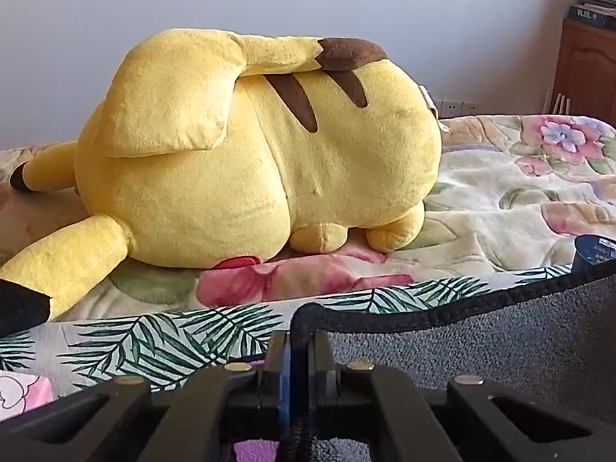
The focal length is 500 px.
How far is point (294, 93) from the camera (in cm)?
45.7
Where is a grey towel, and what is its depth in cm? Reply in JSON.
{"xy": [533, 341], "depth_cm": 19.1}
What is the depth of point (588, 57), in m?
1.401
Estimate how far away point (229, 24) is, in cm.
127.9
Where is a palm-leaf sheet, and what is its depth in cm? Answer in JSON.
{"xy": [166, 334], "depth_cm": 34.5}
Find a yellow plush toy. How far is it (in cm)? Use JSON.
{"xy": [259, 167], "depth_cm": 43.5}
